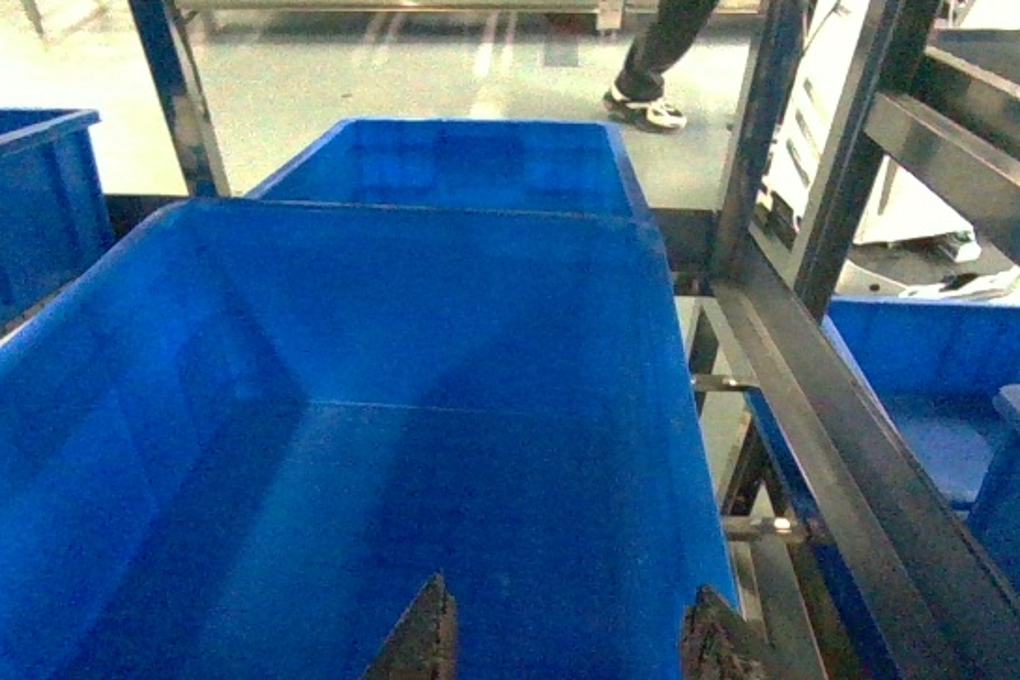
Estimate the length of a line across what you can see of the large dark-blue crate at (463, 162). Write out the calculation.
Actual size ≈ 32.6 cm
Edge pixels: (300, 155), (631, 171)
Size in the image = √((631 - 300)² + (171 - 155)²) = 331 px
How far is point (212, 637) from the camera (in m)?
0.42
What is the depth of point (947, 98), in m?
0.70
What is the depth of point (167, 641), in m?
0.42
